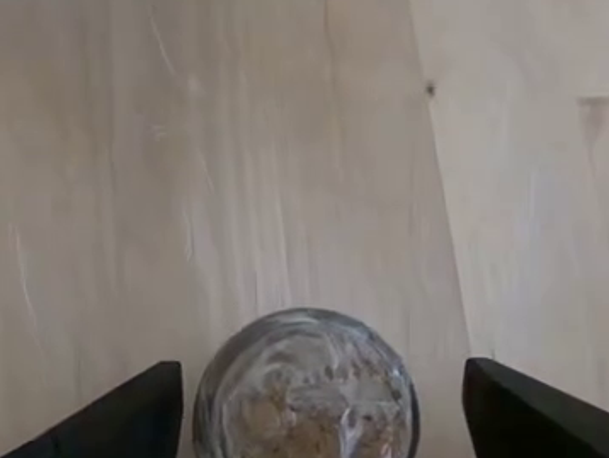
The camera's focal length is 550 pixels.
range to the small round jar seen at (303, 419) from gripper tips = 0.02m.
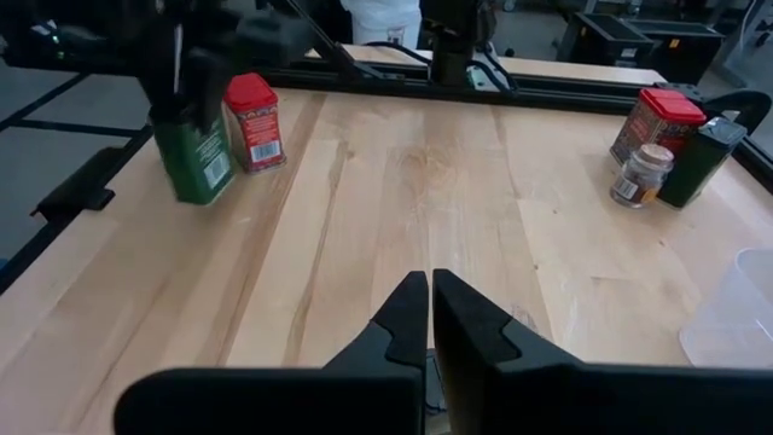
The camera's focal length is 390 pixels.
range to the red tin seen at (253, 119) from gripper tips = 0.32m.
